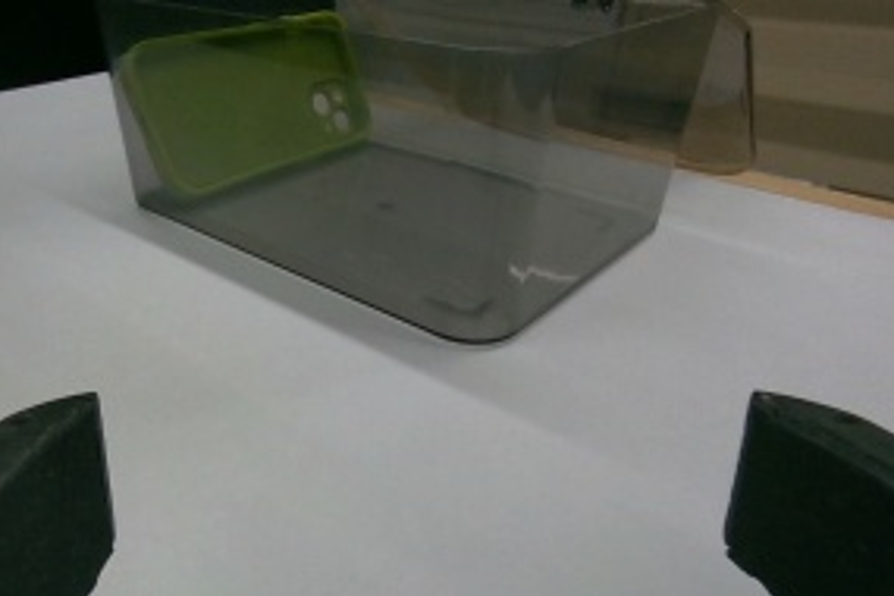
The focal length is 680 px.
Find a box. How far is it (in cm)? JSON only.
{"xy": [418, 145], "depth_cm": 21.4}
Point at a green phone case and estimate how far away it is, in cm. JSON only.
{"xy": [246, 98], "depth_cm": 25.8}
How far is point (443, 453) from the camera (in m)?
0.20
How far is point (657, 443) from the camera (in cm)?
20.3
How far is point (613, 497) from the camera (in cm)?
18.5
